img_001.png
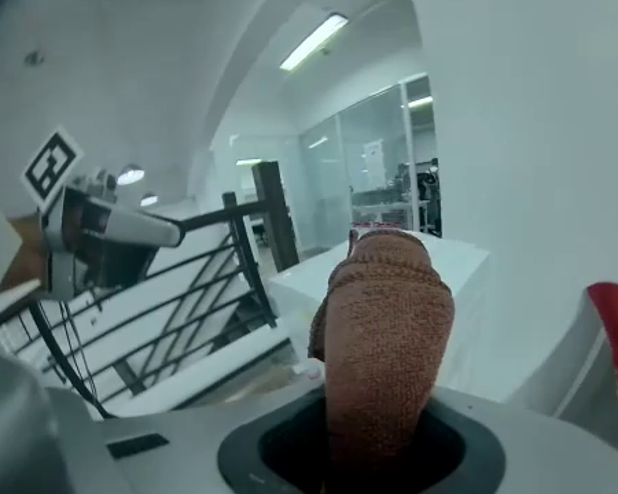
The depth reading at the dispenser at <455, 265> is 23.3 cm.
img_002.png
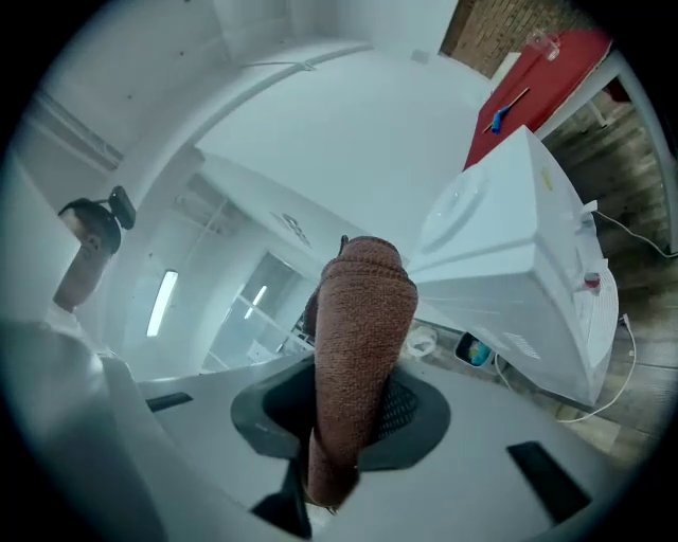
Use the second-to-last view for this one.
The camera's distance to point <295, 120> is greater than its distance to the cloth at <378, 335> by 401.0 cm.
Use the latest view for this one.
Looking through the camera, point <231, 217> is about 240.0 cm away.
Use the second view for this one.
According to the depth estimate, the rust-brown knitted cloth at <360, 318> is 7.0 cm from the camera.
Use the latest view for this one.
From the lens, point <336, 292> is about 7.8 cm away.
